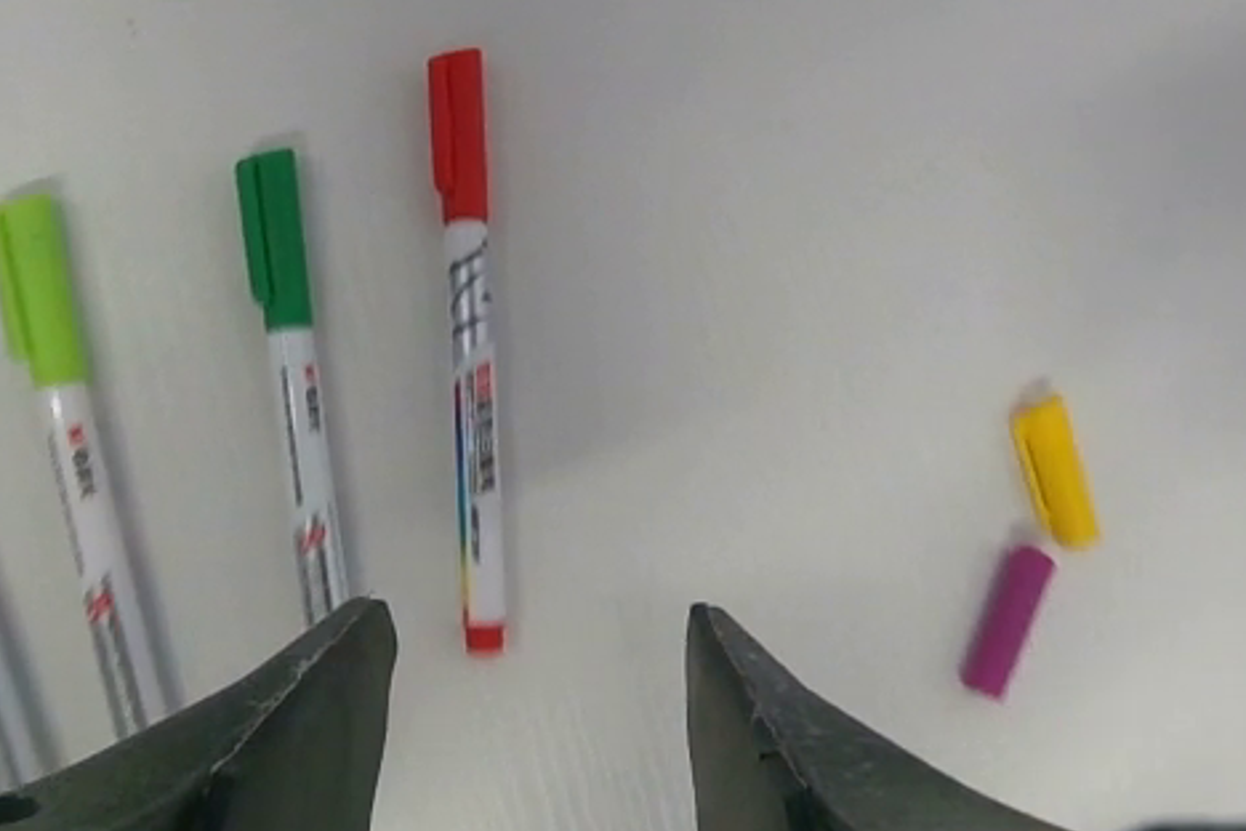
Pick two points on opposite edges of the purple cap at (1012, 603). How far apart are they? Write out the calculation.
Physical span ≈ 4.1 cm
Opposite edges: (977, 692), (1034, 548)
Span in the image = √((1034 − 977)² + (692 − 548)²) = 155 px
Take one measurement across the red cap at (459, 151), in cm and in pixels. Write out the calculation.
Physical span ≈ 3.8 cm
Opposite edges: (455, 52), (462, 217)
Span in the image = √((462 − 455)² + (217 − 52)²) = 165 px
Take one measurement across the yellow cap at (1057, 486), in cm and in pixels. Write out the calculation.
Physical span ≈ 4.0 cm
Opposite edges: (1035, 406), (1075, 547)
Span in the image = √((1075 − 1035)² + (547 − 406)²) = 147 px
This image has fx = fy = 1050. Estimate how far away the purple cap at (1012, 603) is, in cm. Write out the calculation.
Depth = focal length × physical span ÷ span in the image = 1050 × 4.1 ÷ 155 = 27.8 cm
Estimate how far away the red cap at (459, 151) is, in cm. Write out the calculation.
Depth = focal length × physical span ÷ span in the image = 1050 × 3.8 ÷ 165 = 24.2 cm
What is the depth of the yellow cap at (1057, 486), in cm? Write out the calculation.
Depth = focal length × physical span ÷ span in the image = 1050 × 4.0 ÷ 147 = 28.6 cm
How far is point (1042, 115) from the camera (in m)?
0.288
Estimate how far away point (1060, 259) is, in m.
0.289
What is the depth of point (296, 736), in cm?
10.0
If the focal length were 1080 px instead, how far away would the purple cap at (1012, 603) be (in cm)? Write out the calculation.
Depth = focal length × physical span ÷ span in the image = 1080 × 4.1 ÷ 155 = 28.6 cm
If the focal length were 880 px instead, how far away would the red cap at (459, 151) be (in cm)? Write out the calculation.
Depth = focal length × physical span ÷ span in the image = 880 × 3.8 ÷ 165 = 20.3 cm
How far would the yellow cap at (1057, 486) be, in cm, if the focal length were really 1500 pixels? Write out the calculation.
Depth = focal length × physical span ÷ span in the image = 1500 × 4.0 ÷ 147 = 40.8 cm
